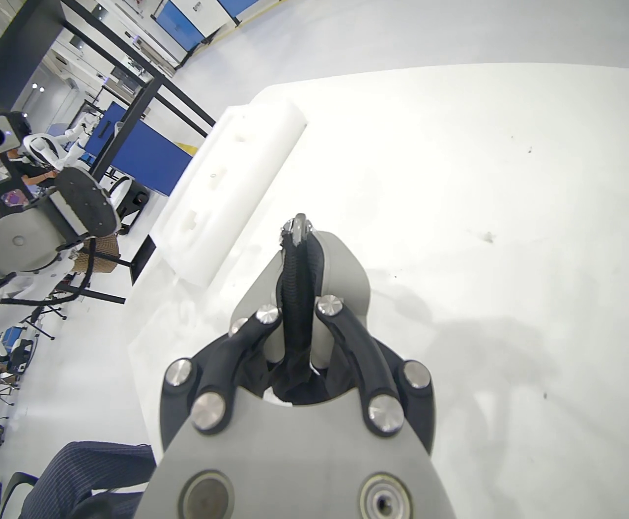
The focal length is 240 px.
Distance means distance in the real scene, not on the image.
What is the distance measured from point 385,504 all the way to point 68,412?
3.263m

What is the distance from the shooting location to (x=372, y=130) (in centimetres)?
28.0

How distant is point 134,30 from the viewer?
11.859 ft

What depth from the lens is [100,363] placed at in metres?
1.997

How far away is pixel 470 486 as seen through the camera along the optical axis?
125 millimetres

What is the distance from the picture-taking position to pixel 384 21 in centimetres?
142.2

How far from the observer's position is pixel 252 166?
33.3cm

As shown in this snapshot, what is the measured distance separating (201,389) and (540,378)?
18.8cm

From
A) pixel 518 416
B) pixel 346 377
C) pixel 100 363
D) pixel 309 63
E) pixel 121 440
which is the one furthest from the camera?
pixel 100 363

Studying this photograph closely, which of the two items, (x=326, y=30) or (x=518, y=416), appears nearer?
(x=518, y=416)

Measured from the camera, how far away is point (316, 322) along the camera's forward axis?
0.281 ft

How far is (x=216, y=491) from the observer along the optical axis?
4.5 cm

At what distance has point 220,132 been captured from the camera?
440 mm

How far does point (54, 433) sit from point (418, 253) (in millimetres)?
3574

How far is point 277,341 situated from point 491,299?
15.9cm

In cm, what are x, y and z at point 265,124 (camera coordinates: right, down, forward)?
(-5.4, -19.3, 35.5)

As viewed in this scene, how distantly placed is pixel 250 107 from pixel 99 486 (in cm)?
115.6

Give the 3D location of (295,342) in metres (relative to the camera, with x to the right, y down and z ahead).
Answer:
(-0.003, 0.040, 0.103)

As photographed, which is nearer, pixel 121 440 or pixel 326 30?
pixel 121 440

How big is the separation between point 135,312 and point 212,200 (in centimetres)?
29.7

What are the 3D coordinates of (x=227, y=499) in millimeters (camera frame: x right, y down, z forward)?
(-14, 49, 44)

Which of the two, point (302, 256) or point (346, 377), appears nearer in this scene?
point (346, 377)

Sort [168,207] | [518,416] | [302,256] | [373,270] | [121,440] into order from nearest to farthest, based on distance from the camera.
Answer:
1. [302,256]
2. [518,416]
3. [373,270]
4. [168,207]
5. [121,440]
